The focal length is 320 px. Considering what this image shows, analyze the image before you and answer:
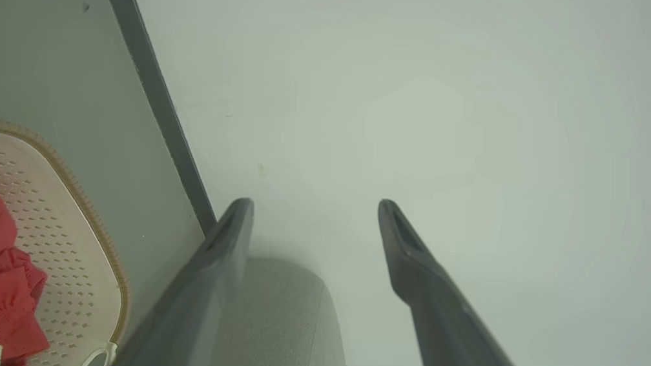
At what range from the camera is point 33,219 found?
35.0 centimetres

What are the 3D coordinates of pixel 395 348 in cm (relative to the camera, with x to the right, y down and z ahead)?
(21.7, 51.4, 95.0)

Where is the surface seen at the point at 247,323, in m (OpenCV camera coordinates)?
(-0.166, 0.298, 0.640)

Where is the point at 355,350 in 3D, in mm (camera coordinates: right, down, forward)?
(97, 539, 985)

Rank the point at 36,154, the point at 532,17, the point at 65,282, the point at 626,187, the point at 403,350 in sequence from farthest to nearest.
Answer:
the point at 403,350, the point at 626,187, the point at 532,17, the point at 65,282, the point at 36,154

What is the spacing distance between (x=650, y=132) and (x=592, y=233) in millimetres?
229

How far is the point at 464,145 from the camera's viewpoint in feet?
2.03

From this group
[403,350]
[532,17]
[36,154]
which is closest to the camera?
[36,154]

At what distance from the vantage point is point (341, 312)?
90.3 centimetres

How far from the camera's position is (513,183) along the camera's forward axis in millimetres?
642

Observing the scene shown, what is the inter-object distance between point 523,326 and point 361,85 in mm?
769

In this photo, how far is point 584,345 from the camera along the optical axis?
83.0cm

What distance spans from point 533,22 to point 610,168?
1.062 ft

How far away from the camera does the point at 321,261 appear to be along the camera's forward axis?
0.82 meters

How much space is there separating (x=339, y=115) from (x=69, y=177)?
0.45m

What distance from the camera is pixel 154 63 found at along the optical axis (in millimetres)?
613

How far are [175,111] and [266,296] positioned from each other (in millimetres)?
458

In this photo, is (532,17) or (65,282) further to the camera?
(532,17)

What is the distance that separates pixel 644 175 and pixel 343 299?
712mm

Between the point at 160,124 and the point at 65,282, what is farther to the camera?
the point at 160,124

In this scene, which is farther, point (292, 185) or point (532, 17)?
point (292, 185)

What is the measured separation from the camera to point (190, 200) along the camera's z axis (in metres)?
0.77

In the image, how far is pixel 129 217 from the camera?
595 millimetres
